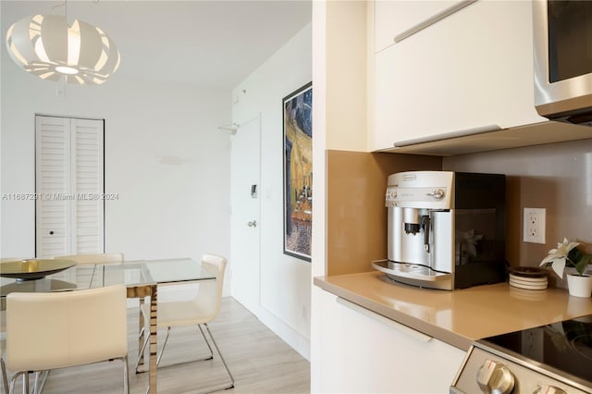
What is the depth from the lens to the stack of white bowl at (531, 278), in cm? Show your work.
Opposite edges: (508, 277), (548, 279)
Real size across the line of sight ~ 14.3 cm
Size in the image = sqrt((548 - 508)**2 + (279 - 277)**2) = 40 px
Focal length ~ 370 px
Distance = focal length * real size / size in the image = 370 * 14.3 / 40 = 132.3 cm
